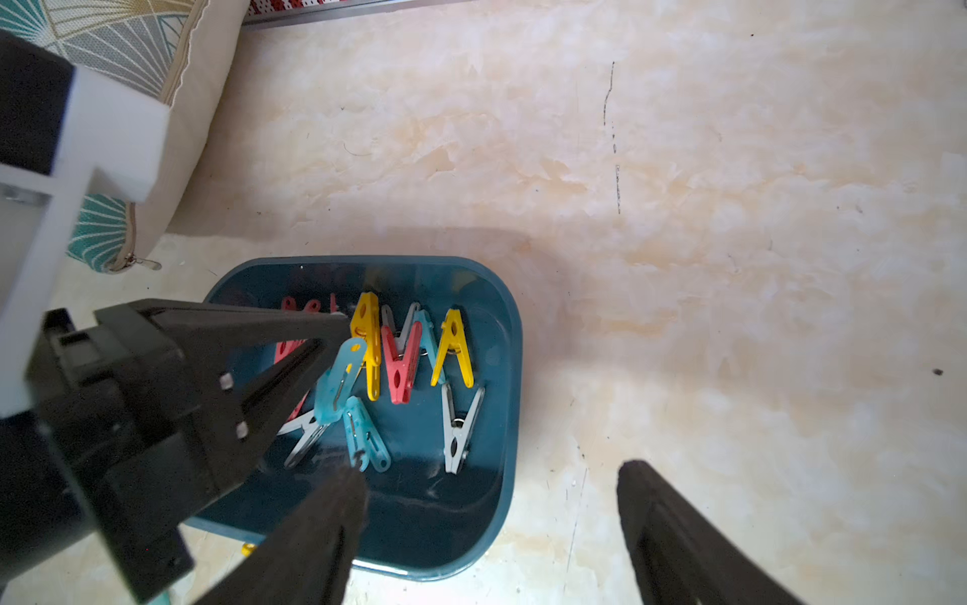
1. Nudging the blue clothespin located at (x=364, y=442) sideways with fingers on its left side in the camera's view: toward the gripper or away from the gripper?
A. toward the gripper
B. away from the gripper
A
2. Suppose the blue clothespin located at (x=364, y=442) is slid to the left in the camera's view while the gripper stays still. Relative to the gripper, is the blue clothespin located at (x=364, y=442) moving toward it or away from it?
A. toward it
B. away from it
B
